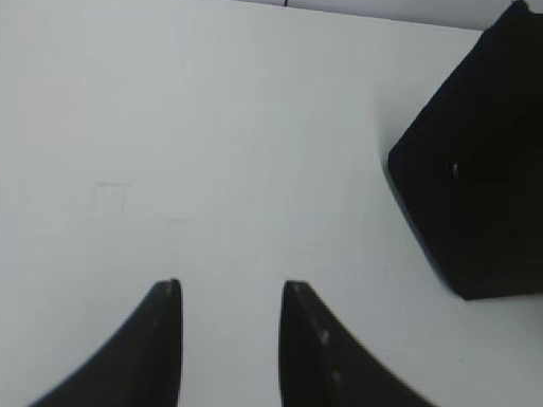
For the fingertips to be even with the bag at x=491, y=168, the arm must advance 23.3 centimeters.
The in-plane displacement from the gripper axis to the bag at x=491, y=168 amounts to 17.6 centimeters right and 4.3 centimeters down.
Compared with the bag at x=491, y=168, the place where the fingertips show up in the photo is lower.
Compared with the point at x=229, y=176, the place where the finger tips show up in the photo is lower.
